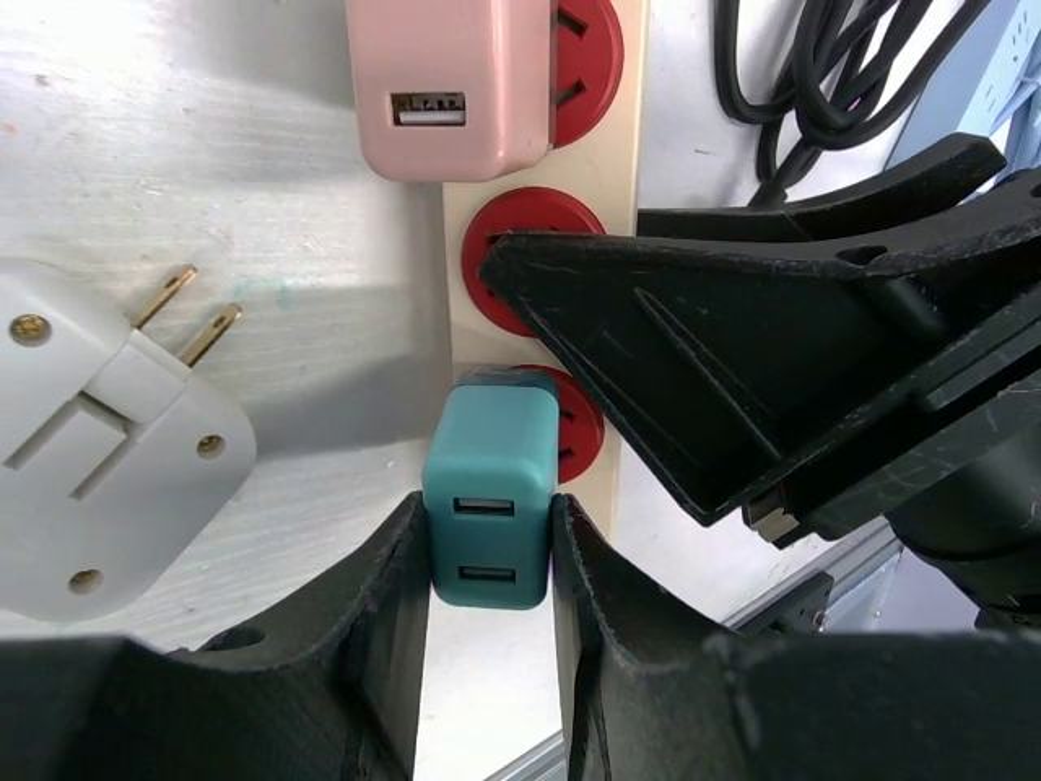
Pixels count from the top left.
Quick check: width of the teal USB plug at pixel [490, 472], in cm?
Answer:
2.8 cm
How long is the teal USB plug at pixel [490, 472] please, in cm?
Answer:
5.7 cm
depth of the beige power strip at pixel [594, 170]
(Unit: cm)
Answer:
14.7 cm
